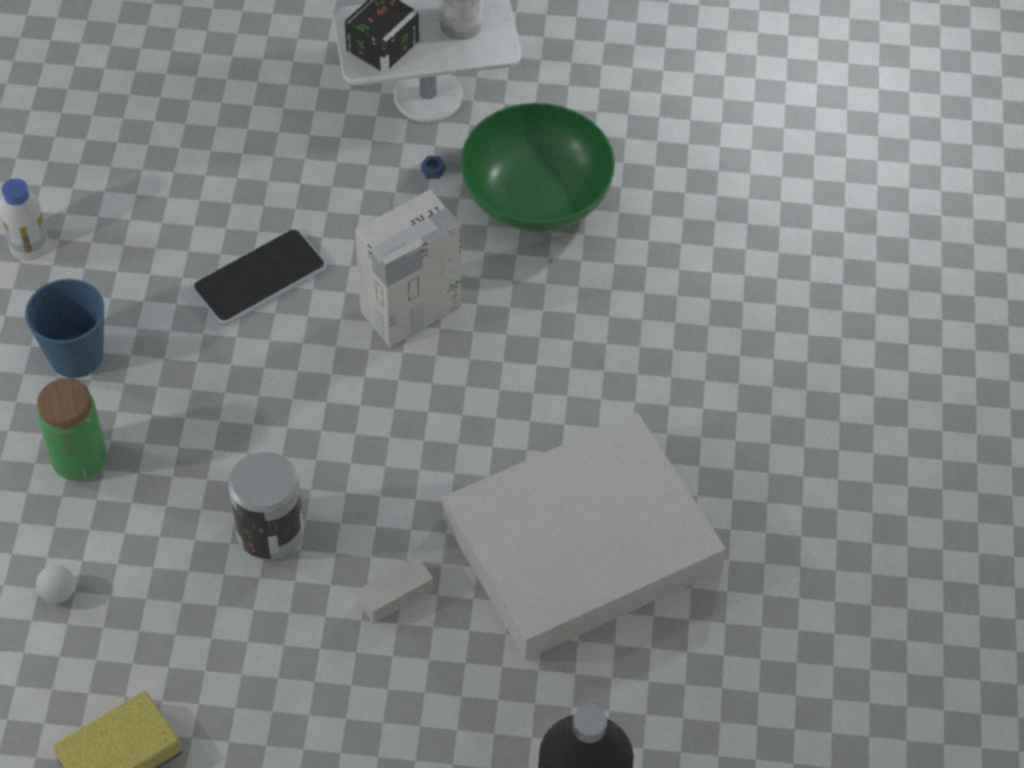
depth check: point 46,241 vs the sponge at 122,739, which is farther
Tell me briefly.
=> I think point 46,241.
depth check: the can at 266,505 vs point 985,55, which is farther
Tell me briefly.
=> I think point 985,55.
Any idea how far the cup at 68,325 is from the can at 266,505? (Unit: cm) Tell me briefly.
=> 40 cm or so.
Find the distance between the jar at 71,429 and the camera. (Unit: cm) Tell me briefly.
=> Estimated at 244 cm.
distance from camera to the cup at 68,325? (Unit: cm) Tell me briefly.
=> That's 262 cm.
